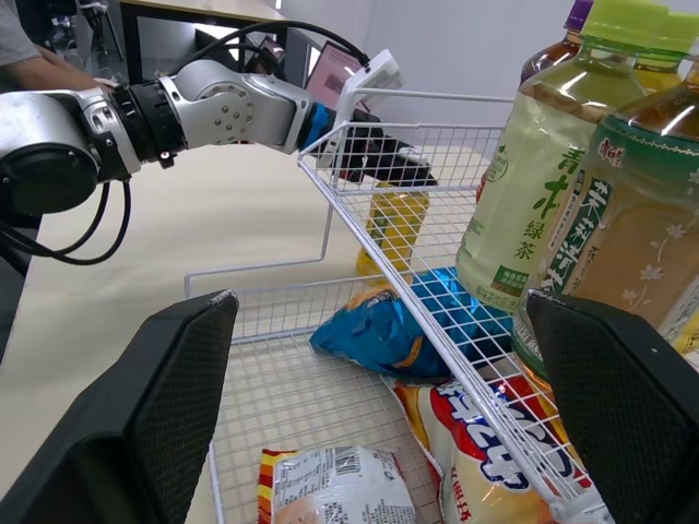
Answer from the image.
depth to the spot at <264, 134>: 37.6 cm.
farther from lens, the spot at <329, 349> or the spot at <597, 69>: The spot at <329, 349>.
depth at the spot at <403, 427>: 31.9 cm.
more distant: the spot at <26, 175> or the spot at <547, 120>: The spot at <26, 175>.
estimated depth of the spot at <61, 175>: 27.2 cm.
line length the spot at <329, 349> to the spot at <61, 175>: 22.8 cm.
